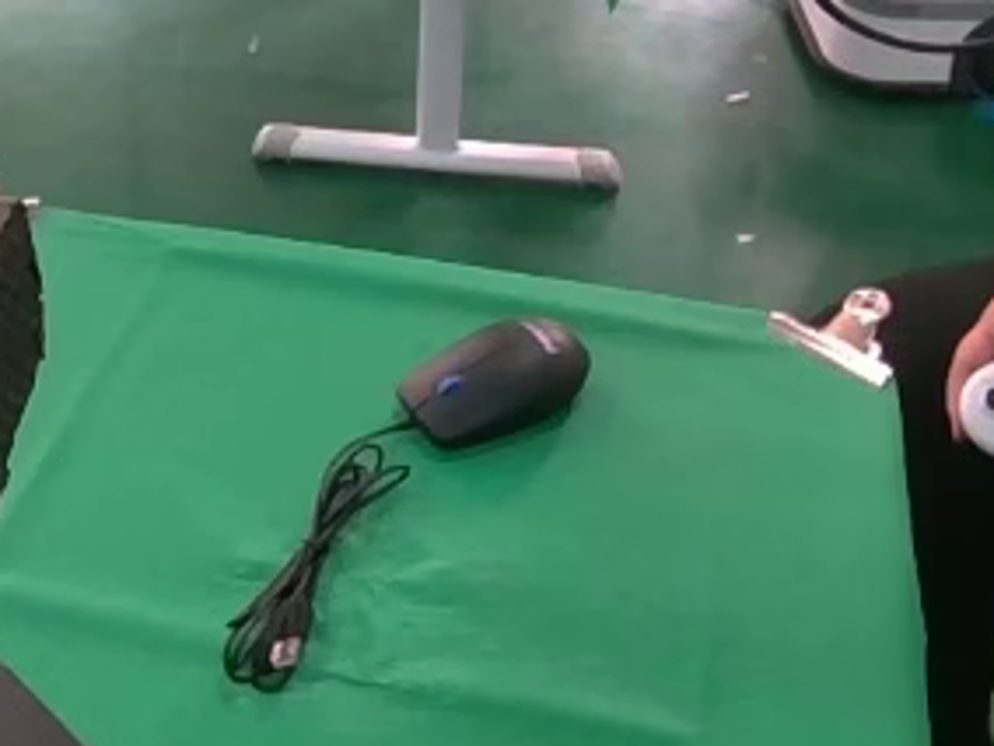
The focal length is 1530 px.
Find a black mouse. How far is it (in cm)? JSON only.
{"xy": [491, 376], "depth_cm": 80.1}
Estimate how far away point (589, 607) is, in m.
0.718
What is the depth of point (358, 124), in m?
2.727
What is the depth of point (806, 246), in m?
2.447
